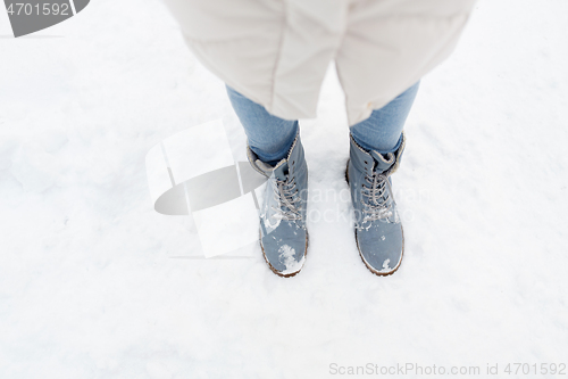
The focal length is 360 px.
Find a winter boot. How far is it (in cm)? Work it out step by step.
Pixel: (284, 211)
Endpoints: (285, 277), (297, 136)
Span in pixels = sqrt((297 - 285)**2 + (277 - 136)**2) = 142 px
True span ~ 30.1 cm
Depth = focal length * true span / span in pixels = 360 * 30.1 / 142 = 76.3 cm
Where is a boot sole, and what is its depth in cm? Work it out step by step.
Pixel: (359, 249)
Endpoints: (348, 159), (389, 275)
Span in pixels = sqrt((389 - 348)**2 + (275 - 159)**2) = 123 px
True span ~ 26.1 cm
Depth = focal length * true span / span in pixels = 360 * 26.1 / 123 = 76.4 cm
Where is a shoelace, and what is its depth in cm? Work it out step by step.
Pixel: (377, 197)
Endpoints: (377, 219), (378, 174)
Span in pixels = sqrt((378 - 377)**2 + (219 - 174)**2) = 45 px
True span ~ 9.3 cm
Depth = focal length * true span / span in pixels = 360 * 9.3 / 45 = 74.4 cm
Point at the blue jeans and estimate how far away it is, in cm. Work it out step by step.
Pixel: (284, 131)
Endpoints: (245, 129), (402, 124)
Span in pixels = sqrt((402 - 245)**2 + (129 - 124)**2) = 157 px
True span ~ 25.6 cm
Depth = focal length * true span / span in pixels = 360 * 25.6 / 157 = 58.7 cm
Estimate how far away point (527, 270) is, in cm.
76.1
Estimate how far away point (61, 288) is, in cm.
79.4
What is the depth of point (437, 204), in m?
0.824
